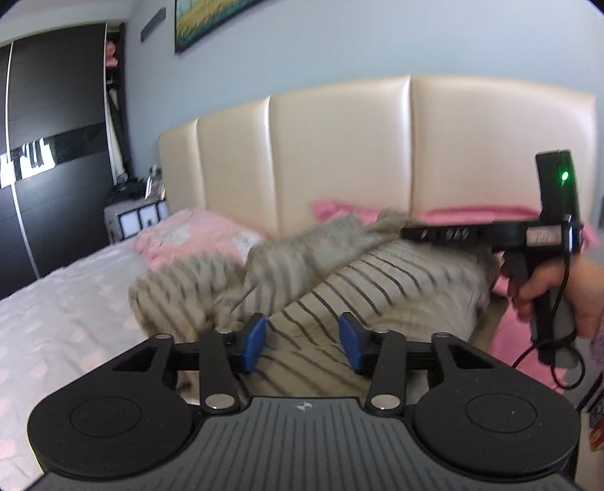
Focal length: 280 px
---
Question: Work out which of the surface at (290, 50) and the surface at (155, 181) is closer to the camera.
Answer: The surface at (290, 50).

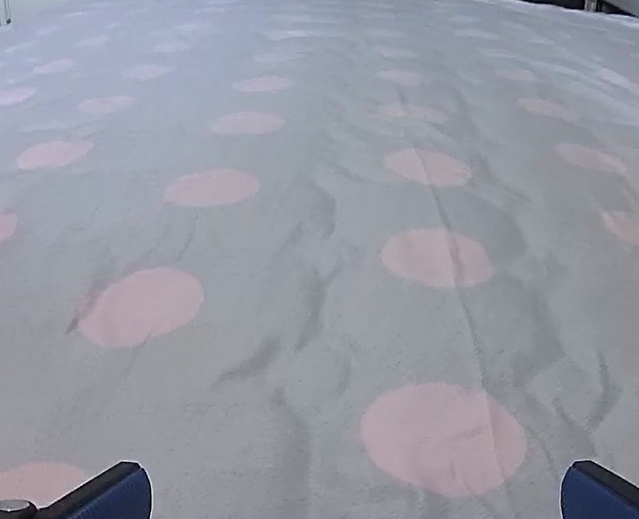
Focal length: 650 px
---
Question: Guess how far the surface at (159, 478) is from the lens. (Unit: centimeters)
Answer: 24.4 cm.

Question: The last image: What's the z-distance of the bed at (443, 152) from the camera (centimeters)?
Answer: 54.5 cm.

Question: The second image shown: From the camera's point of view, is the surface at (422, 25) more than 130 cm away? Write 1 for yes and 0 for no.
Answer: 0

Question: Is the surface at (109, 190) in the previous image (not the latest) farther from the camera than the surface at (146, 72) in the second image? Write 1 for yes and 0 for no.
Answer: 1

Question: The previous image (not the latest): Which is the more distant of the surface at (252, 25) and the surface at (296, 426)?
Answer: The surface at (252, 25).

